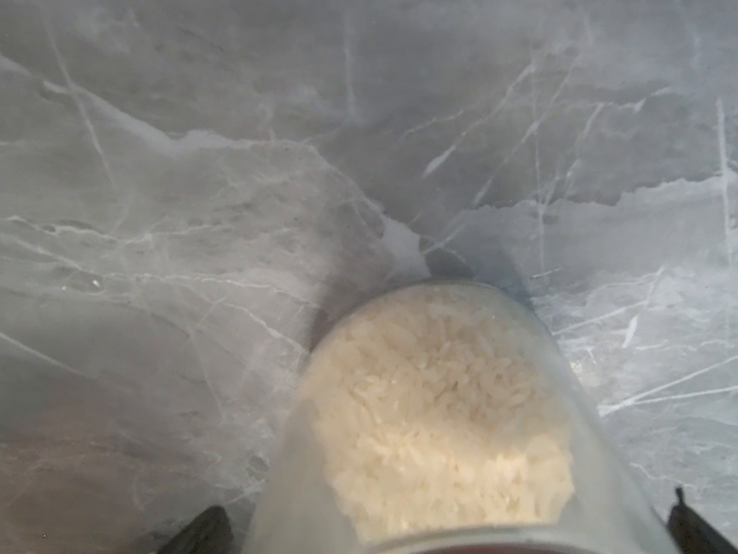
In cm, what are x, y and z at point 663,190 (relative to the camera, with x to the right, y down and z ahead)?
(9.0, -2.5, 12.0)

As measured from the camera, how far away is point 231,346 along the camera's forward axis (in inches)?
5.93

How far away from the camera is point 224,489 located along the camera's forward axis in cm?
17.3

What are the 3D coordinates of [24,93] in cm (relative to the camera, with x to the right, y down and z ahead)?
(-8.4, -4.3, 12.8)

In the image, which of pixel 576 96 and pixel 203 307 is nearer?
pixel 576 96

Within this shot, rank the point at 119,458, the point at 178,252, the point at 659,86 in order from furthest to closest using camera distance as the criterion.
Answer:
the point at 119,458
the point at 178,252
the point at 659,86

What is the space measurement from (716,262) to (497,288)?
0.07 metres

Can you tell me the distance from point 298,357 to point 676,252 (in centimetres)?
12.7

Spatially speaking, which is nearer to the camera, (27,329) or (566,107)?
(566,107)

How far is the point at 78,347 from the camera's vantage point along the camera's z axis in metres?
0.15

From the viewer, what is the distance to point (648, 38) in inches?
4.21

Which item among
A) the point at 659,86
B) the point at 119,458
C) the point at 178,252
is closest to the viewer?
the point at 659,86

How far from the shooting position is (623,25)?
0.350 ft

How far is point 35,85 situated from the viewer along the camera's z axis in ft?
0.42

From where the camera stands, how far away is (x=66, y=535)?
185 mm

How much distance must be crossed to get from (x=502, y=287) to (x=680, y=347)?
70mm

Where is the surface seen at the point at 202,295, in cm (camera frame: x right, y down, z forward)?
(-4.8, 0.5, 14.5)

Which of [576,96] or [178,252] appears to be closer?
[576,96]

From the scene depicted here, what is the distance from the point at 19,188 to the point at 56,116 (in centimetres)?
2.2

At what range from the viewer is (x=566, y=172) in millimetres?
121

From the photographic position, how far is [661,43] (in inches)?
4.21

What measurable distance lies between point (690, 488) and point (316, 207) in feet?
0.59

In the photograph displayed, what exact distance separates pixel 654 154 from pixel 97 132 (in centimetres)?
15.3
